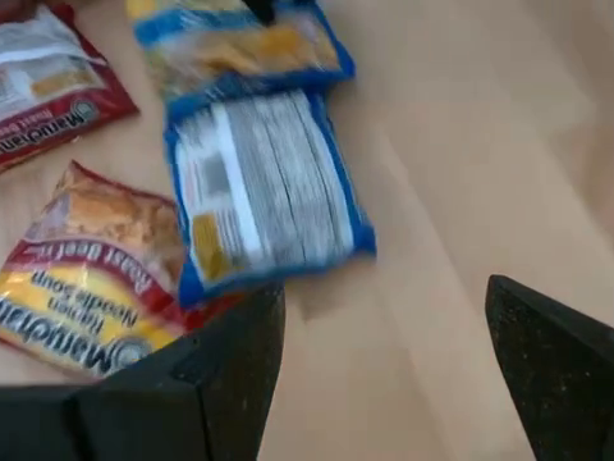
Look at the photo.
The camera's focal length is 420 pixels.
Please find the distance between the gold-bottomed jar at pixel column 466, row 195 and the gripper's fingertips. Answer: No gold-bottomed jar in this image.
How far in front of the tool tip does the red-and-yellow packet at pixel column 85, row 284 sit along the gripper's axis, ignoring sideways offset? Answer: ~10.4cm.
